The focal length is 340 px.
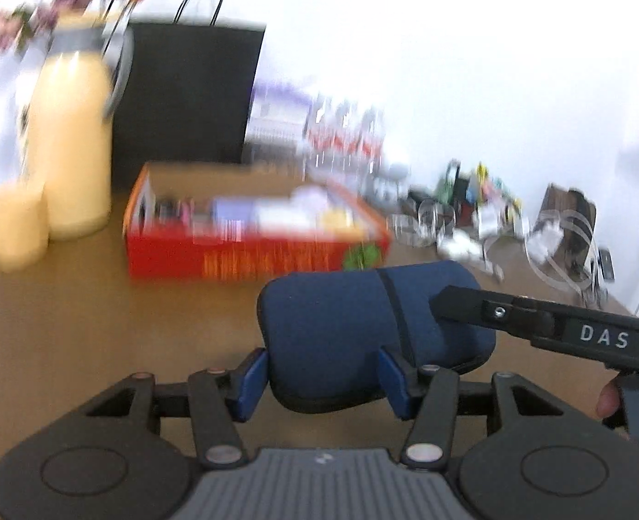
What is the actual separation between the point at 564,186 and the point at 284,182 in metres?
1.118

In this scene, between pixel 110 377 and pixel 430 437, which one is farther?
pixel 110 377

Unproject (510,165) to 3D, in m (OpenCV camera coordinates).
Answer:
(0.595, -0.300, 0.928)

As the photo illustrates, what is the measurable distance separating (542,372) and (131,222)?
1.736ft

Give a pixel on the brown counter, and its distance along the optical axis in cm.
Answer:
(75,312), 28.3 cm

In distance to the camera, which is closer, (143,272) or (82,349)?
(82,349)

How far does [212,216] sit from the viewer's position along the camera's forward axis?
495mm

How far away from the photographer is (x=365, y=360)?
149mm

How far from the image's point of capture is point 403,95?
72.7cm

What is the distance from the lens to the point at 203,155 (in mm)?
571

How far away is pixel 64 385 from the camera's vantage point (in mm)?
210

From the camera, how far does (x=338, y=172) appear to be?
731 millimetres

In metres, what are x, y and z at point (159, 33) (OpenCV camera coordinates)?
(-0.269, -0.381, 0.438)

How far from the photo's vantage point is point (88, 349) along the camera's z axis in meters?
0.251

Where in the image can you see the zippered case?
(351,326)

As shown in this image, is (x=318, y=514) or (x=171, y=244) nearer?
(x=318, y=514)

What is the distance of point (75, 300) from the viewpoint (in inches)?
11.67

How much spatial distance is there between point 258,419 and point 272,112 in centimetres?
46.7

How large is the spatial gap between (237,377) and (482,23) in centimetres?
97.0
